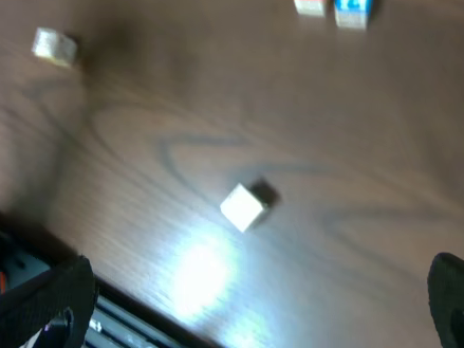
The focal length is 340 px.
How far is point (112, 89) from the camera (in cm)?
40.8
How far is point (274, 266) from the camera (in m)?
0.33
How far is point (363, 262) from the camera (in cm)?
31.1
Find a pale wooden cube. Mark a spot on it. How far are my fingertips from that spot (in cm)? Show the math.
Where the fingertips would meet: at (255, 282), depth ≈ 9.5 cm
Pale wooden cube: at (55, 47), depth ≈ 39.9 cm
Ahead = object depth - fingertip depth = 39.9 - 9.5 = 30.4 cm
Right of the fingertips ≈ -23.5 cm
Down from the fingertips ≈ -16.3 cm
Straight-line distance = sqrt(ahead^2 + right^2 + down^2) = sqrt(30.4^2 + (-23.5)^2 + (-16.3)^2) = 41.7 cm
